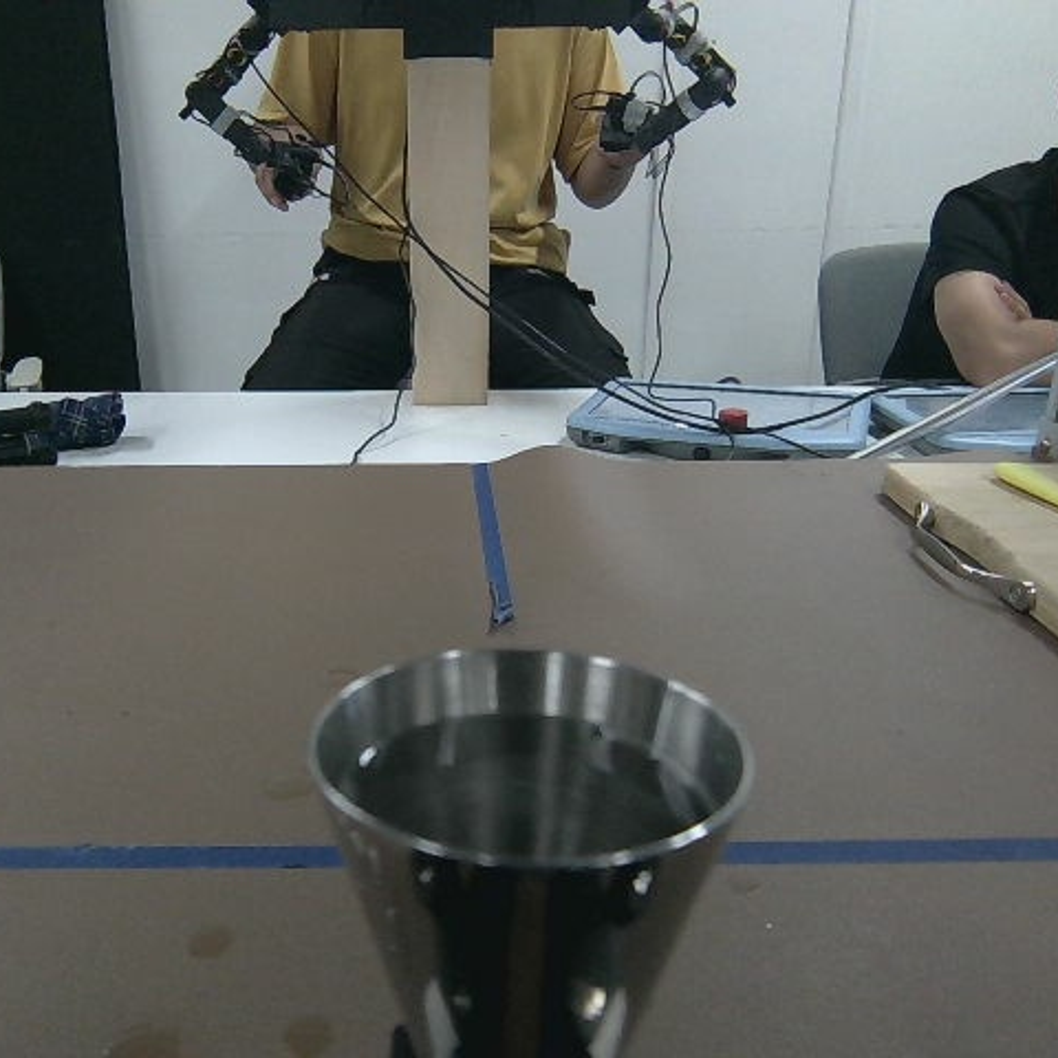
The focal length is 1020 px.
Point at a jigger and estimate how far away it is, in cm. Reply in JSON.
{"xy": [525, 902], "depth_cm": 16.3}
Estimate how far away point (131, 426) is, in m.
1.181
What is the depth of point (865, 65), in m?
2.335
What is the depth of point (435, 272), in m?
1.214
